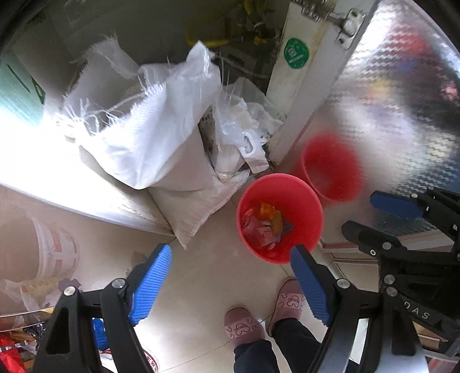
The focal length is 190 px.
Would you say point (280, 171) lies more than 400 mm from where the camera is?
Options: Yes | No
Yes
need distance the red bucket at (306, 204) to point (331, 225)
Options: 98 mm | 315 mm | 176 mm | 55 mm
98 mm
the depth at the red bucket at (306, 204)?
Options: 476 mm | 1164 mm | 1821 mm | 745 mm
476 mm
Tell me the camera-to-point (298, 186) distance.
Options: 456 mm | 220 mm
456 mm
